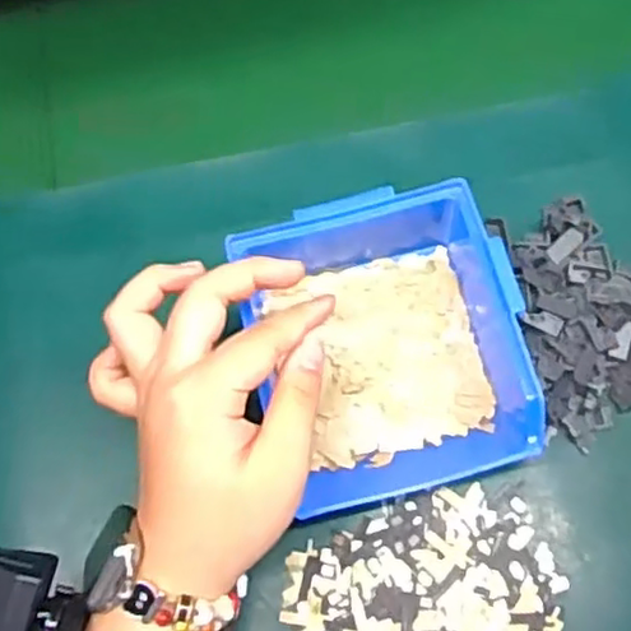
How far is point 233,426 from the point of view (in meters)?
0.314

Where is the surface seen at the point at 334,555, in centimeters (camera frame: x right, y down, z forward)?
(1.0, 11.8, 40.5)

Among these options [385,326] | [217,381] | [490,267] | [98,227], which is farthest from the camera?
[98,227]

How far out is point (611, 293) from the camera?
42.8 cm

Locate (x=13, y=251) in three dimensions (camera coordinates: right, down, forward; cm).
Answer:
(-17.0, -3.6, 47.8)

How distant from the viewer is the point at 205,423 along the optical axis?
308 millimetres

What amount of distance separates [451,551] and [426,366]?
9.2 cm

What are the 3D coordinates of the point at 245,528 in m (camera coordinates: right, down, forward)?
(-0.027, 0.082, 0.318)

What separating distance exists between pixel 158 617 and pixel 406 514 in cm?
13.9

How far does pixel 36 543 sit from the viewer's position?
0.429 m

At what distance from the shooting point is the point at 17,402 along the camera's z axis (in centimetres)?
45.6

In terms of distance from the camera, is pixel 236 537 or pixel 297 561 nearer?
pixel 236 537

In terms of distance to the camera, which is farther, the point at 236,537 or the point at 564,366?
the point at 564,366

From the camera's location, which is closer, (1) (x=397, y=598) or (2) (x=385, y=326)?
(1) (x=397, y=598)

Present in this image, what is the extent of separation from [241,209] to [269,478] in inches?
8.03

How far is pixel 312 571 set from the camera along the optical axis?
15.90 inches

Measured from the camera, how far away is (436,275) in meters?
0.443

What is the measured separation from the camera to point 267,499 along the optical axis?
31.9 centimetres

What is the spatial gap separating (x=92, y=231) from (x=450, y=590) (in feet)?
0.914

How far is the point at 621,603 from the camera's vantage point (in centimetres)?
39.0

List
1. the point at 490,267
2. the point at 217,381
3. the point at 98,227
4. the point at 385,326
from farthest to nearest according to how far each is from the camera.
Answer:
the point at 98,227 → the point at 385,326 → the point at 490,267 → the point at 217,381

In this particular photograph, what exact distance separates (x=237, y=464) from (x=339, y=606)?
0.126m

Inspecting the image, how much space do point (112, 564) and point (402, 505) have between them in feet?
0.488
